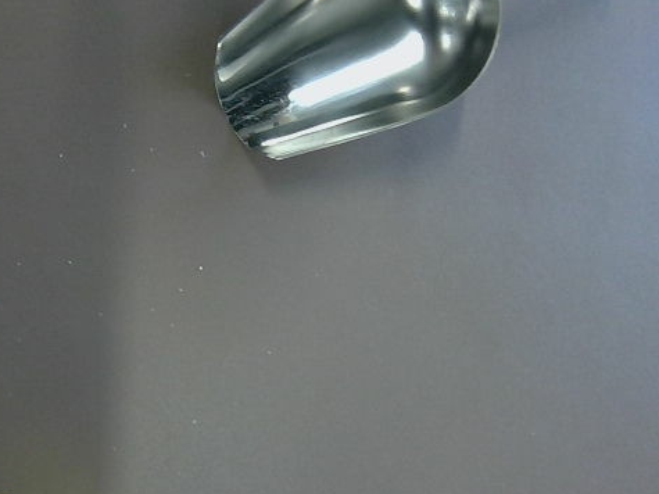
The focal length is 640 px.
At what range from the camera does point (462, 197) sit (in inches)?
14.72

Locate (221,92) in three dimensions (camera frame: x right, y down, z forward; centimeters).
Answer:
(-5.8, -8.3, 34.2)

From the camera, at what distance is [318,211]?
361 mm

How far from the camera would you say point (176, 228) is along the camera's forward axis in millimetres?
350

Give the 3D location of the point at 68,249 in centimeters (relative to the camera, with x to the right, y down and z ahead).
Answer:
(-14.2, 0.1, 34.2)

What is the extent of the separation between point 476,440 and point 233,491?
5.72 inches

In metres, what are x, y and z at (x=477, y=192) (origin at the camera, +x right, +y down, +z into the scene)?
(0.085, -0.031, 0.375)

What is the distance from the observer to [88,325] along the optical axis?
0.346 meters

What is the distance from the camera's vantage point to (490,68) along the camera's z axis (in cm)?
37.2

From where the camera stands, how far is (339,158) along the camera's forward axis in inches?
14.24

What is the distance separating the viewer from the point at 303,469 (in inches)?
14.52

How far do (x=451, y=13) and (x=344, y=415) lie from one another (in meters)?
0.227

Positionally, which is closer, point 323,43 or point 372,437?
point 323,43

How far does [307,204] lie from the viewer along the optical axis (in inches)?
14.19

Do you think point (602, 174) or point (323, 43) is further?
point (602, 174)

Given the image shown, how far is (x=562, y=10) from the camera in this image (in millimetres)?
376

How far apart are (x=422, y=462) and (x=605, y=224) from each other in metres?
0.177

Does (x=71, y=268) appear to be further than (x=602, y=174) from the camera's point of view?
No

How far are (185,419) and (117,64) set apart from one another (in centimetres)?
19.9

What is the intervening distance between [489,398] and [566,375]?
1.94 inches

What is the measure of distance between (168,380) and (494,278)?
0.643 ft
